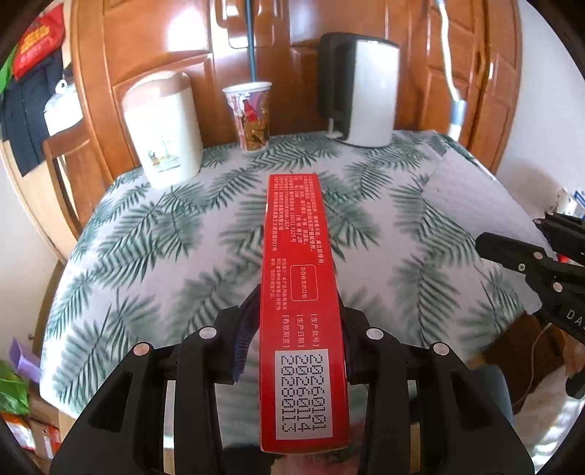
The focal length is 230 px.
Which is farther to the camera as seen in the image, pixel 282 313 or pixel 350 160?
pixel 350 160

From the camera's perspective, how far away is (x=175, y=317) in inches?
6.87

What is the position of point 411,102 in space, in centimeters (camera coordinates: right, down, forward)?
(33.0, -37.3, 46.7)

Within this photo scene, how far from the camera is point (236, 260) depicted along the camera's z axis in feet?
0.720

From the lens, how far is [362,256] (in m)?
0.216

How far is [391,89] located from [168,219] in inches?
17.48

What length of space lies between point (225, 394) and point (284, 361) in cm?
10.5

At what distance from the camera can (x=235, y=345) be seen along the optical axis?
0.074 m

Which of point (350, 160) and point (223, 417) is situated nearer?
point (223, 417)

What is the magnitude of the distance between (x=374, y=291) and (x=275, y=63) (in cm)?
44.3

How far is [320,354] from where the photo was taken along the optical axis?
0.070 m

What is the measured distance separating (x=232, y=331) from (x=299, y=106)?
47.7cm

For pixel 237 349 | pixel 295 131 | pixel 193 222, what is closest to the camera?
pixel 237 349

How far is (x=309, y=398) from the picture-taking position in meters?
0.060

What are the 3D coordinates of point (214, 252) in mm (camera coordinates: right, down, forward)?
(-79, 15, 228)

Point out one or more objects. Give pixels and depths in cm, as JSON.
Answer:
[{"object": "bench", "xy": [154, 256], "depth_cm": 22.6}]

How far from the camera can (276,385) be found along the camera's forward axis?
6.3 cm

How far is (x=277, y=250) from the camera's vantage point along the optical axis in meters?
0.098
